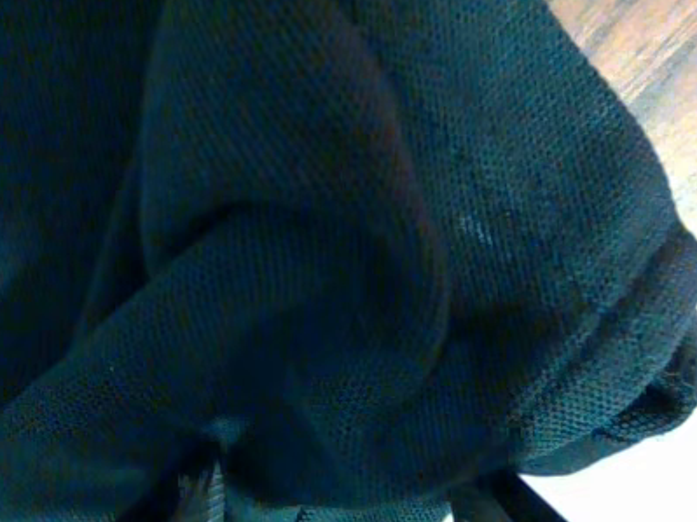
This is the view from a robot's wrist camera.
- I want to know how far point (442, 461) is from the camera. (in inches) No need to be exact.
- 3 in
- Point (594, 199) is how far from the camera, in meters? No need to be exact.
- 0.08 m
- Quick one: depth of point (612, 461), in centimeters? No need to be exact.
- 12 cm
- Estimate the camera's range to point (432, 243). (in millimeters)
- 75 mm
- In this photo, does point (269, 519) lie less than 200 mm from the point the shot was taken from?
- yes
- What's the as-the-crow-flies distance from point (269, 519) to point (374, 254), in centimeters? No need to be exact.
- 6 cm
